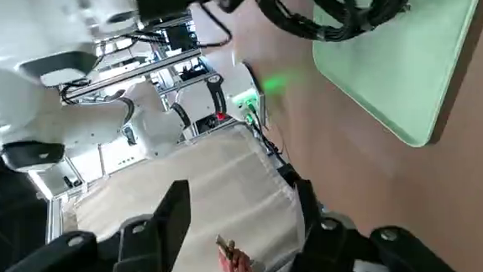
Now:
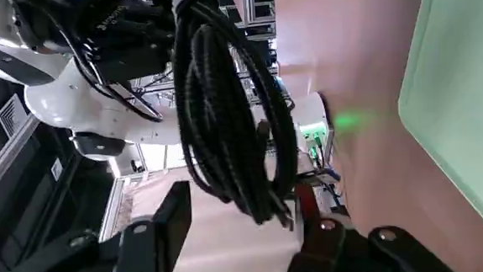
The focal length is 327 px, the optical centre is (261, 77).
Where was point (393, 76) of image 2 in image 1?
hidden
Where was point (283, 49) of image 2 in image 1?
[202, 29]
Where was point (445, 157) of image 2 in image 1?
[359, 92]
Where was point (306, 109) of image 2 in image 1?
[235, 80]
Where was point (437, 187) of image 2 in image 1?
[357, 120]
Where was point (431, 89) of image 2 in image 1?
hidden
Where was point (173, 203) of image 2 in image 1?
on the gripper
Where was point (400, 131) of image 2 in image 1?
[320, 81]
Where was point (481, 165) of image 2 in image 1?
[385, 92]
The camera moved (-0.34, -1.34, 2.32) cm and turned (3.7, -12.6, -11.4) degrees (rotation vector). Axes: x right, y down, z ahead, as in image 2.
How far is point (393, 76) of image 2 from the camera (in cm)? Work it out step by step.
Same point in image 1: hidden, so can't triangulate
Depth ≈ 60.3 cm
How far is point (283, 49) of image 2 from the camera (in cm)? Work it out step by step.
Same point in image 1: (202, 29)
Lens distortion: small
With the camera's turn undone = (202, 29) rotated by (-3.7, 12.6, 11.4) degrees = (283, 47)
Parallax in y = 47 - 49 = -2 px, too small to triangulate
Depth ≈ 151.7 cm
